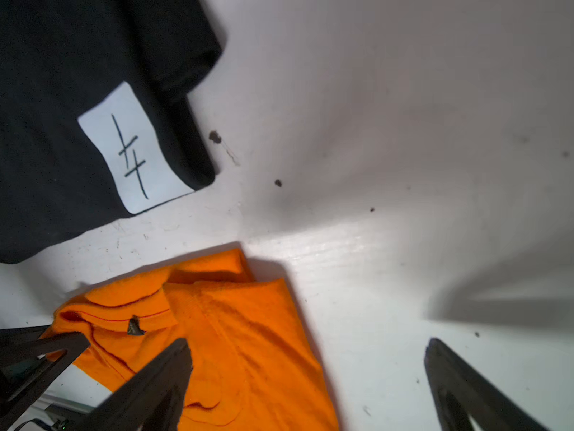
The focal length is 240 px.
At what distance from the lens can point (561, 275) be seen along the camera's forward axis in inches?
2.98

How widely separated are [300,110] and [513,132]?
69 mm

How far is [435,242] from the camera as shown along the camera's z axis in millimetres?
89

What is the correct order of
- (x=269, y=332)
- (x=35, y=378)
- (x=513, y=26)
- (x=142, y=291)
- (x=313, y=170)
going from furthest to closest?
(x=35, y=378)
(x=142, y=291)
(x=269, y=332)
(x=313, y=170)
(x=513, y=26)

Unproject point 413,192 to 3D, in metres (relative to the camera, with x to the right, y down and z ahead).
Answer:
(0.047, -0.008, 0.086)

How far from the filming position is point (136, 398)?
0.231 feet

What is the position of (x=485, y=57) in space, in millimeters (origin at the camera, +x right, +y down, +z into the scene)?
(57, -42, 64)

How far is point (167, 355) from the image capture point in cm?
8.6

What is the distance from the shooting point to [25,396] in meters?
0.20

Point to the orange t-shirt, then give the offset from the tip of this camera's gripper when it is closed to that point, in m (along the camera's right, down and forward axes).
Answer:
(241, 336), offset (-0.033, 0.012, 0.041)

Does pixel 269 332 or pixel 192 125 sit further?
pixel 269 332

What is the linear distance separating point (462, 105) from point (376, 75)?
2.8 cm

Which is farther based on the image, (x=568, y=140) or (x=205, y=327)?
(x=205, y=327)

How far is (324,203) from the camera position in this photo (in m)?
0.10

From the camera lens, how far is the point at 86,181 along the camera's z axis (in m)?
0.14

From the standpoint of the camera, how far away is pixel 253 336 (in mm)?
134

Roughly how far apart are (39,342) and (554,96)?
334 mm

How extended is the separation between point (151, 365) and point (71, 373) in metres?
0.38
